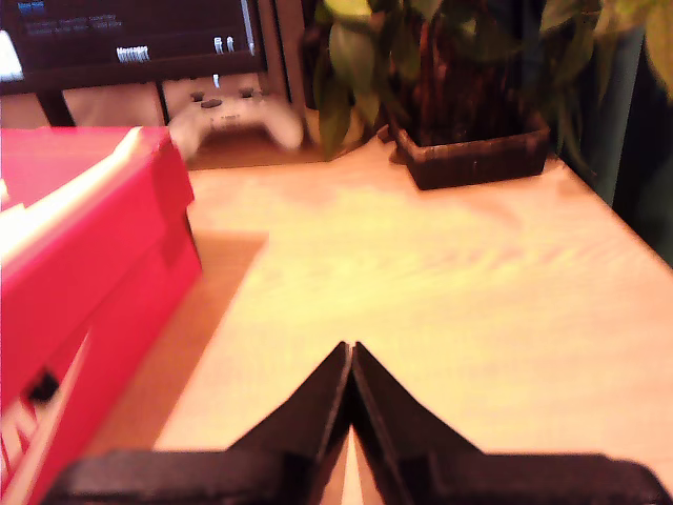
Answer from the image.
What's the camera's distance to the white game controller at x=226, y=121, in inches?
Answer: 21.3 inches
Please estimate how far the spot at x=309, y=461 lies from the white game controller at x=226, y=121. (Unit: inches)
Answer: 20.4 inches
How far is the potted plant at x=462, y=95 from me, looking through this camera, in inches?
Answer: 18.5 inches
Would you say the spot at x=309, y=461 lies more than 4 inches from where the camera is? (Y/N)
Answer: N
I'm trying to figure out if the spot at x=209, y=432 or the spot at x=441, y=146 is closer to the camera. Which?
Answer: The spot at x=209, y=432
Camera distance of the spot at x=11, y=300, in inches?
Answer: 7.9 inches
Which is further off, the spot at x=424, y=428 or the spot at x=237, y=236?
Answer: The spot at x=237, y=236
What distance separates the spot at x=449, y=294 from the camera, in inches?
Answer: 12.9 inches
